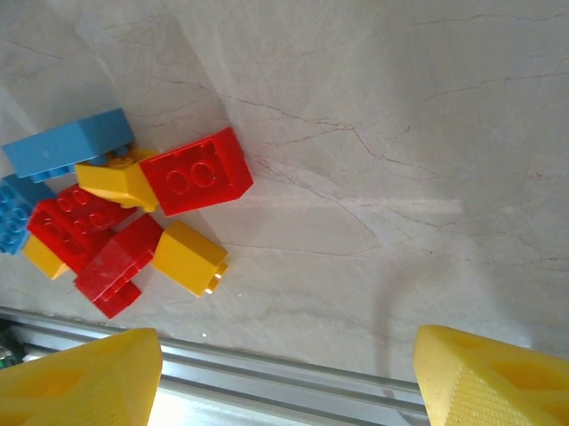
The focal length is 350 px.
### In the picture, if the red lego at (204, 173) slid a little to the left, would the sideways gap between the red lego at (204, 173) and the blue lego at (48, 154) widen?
no

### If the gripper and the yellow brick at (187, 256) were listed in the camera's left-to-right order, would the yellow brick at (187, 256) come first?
yes

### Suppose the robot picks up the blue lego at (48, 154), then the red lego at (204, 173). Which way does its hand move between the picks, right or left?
right

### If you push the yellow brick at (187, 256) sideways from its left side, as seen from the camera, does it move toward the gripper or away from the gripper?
toward the gripper

